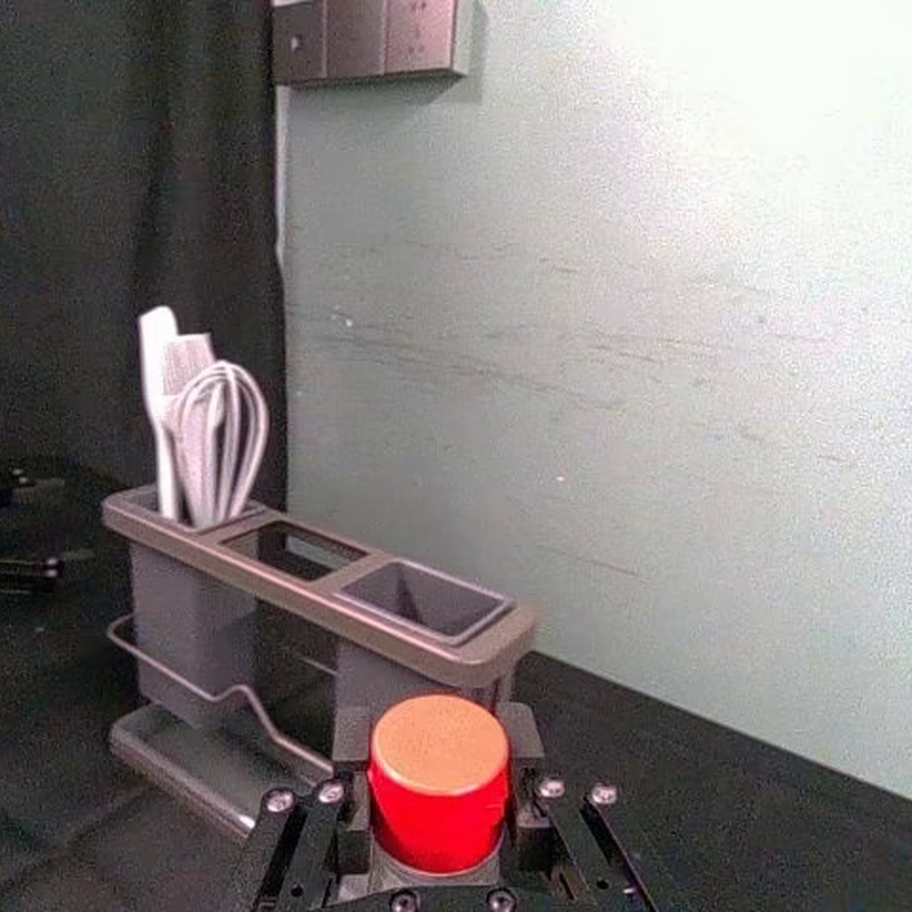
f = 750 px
How wide should I open the fingers to get around the cap located at 441,751? No need to be exact.
25 millimetres

